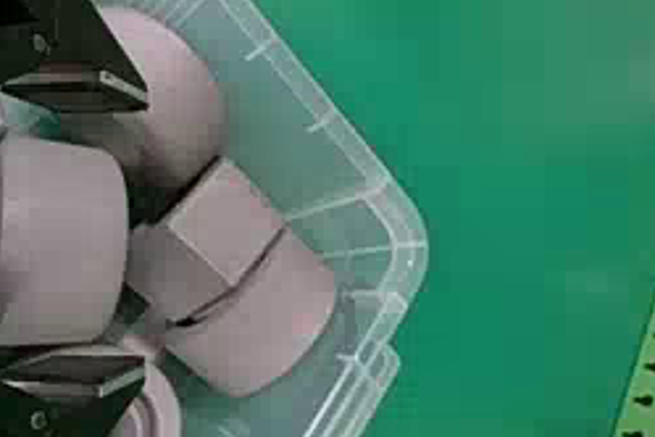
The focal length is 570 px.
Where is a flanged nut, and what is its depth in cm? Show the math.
Position in the image: (259, 309)
Edge pixels: (199, 375), (325, 266)
Size in the image = √((325 - 199)² + (375 - 266)²) = 167 px
Physical size ≈ 9.3 cm
Depth = focal length × physical size / size in the image = 570 × 9.3 / 167 = 31.7 cm
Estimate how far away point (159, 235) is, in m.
0.292
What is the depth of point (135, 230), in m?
0.340
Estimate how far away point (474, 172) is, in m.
0.586
